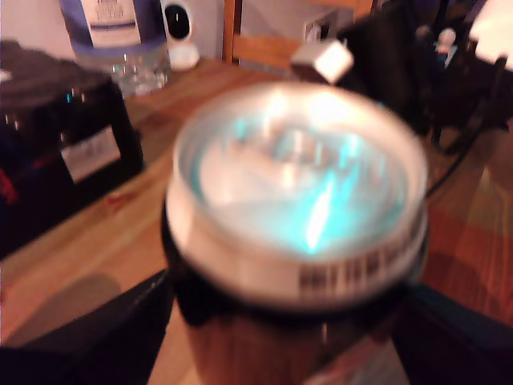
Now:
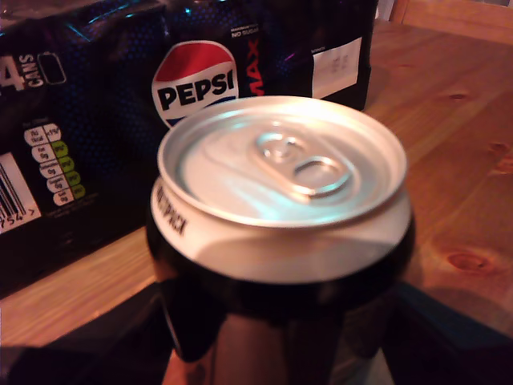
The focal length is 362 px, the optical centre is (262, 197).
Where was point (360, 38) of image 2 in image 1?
[109, 126]
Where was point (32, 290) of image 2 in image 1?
out of view
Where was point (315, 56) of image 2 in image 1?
[63, 152]
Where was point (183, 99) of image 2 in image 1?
out of view
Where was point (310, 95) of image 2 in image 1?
[70, 178]
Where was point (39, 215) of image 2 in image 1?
out of view
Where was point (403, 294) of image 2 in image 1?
on the gripper
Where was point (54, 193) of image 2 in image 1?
out of view
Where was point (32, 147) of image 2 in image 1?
out of view
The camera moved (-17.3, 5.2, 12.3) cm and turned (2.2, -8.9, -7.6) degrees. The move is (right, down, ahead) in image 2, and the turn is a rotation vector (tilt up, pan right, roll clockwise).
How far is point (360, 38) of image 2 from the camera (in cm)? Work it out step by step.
Same point in image 1: (109, 126)
Lens distortion: small
With the camera's turn undone = (109, 126) rotated by (-2.2, 8.9, 7.6) degrees = (181, 129)
Disparity in x = 181 - 360 = -179 px
Pixels from centre = 181 - 262 = -81 px
Depth = (focal length * move right - pixels from centre * move ahead) / disparity = (362 * (-17.3) - (-81) * 12.3) / (-179) = (-6262.6 - (-996.3)) / (-179) = -5266.3 / (-179) = 29.4 cm
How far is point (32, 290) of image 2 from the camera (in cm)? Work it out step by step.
Same point in image 1: out of view, so can't triangulate
Depth ≈ 18.9 cm
